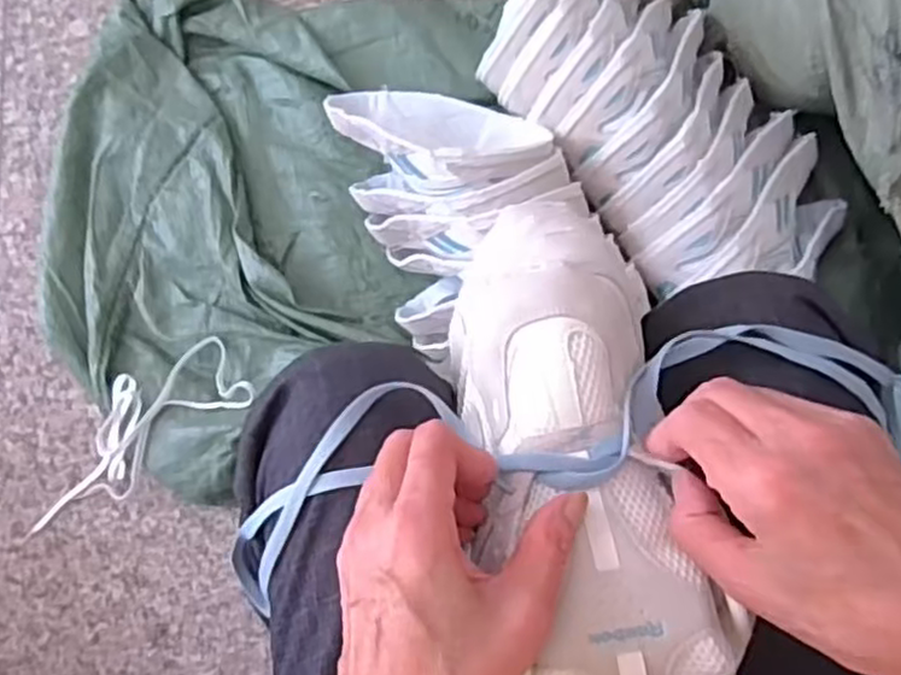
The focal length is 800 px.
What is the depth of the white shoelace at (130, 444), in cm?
83.0
